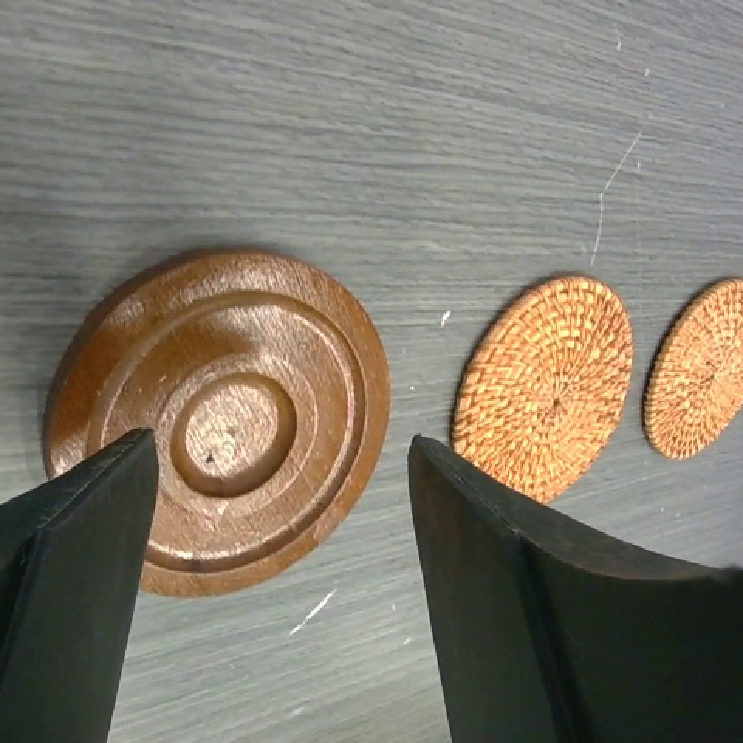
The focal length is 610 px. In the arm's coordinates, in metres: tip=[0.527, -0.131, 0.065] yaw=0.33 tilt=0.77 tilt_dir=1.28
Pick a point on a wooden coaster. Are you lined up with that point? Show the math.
Wooden coaster: pixel (239, 355)
Where the gripper would land, going straight down: (222, 402)
Offset right in the image ≈ 0.004 m
Offset up in the image ≈ 0.014 m
Image right, in the arm's axes = (cos(yaw), sin(yaw)) = (cos(0.33), sin(0.33)) = (0.946, 0.324)
Image up, in the arm's axes = (-sin(yaw), cos(yaw)) = (-0.324, 0.946)
Move = offset right × image right + offset up × image up = 0.004 × (0.946, 0.324) + 0.014 × (-0.324, 0.946) = (-0.001, 0.015) m
Goal = tip + move = (0.527, -0.131) + (-0.001, 0.015) = (0.526, -0.116) m
Length of the move = √((-0.001)² + 0.015²) = 0.015 m
Lined up (within 0.02 m)? 0.015 < 0.02, so yes
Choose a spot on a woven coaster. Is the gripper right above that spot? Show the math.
Woven coaster: pixel (708, 367)
Where the gripper would land, going straight down: (222, 402)
Offset right in the image ≈ 0.270 m
Offset up in the image ≈ -0.022 m (measured in the arm's xy plane; from this camera angle, the point appears above the landing spot)
Image right, in the arm's axes = (cos(yaw), sin(yaw)) = (cos(0.33), sin(0.33)) = (0.946, 0.324)
Image up, in the arm's axes = (-sin(yaw), cos(yaw)) = (-0.324, 0.946)
Move = offset right × image right + offset up × image up = 0.270 × (0.946, 0.324) + (-0.022) × (-0.324, 0.946) = (0.263, 0.067) m
Goal = tip + move = (0.527, -0.131) + (0.263, 0.067) = (0.790, -0.064) m
Length of the move = √(0.263² + 0.067²) = 0.271 m
Lined up (within 0.02 m)? 0.271 ≥ 0.02, so no
